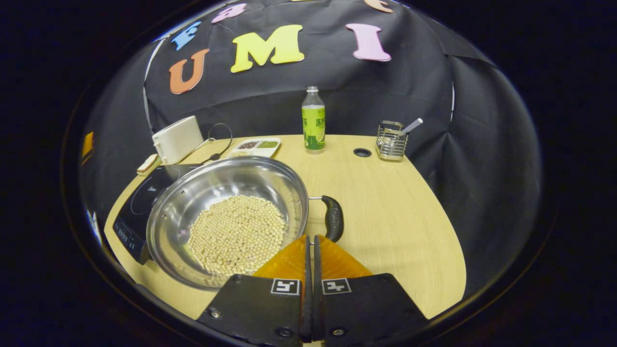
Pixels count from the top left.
Euclidean the surface at [258, 153]–the surface at [226, 109] (mm): 441
measured depth of the surface at [237, 206] (mm): 258
further back: the surface at [230, 208] or the surface at [226, 109]: surface at [226, 109]
the surface at [230, 208] distance from the surface at [237, 206] (mm): 15
estimated 3D distance, the surface at [201, 82] to the surface at [361, 108] (mm): 826
range to the surface at [361, 108] (mm): 602
the surface at [201, 82] z-depth (mm): 495
the surface at [387, 95] distance from viewpoint (mm): 539
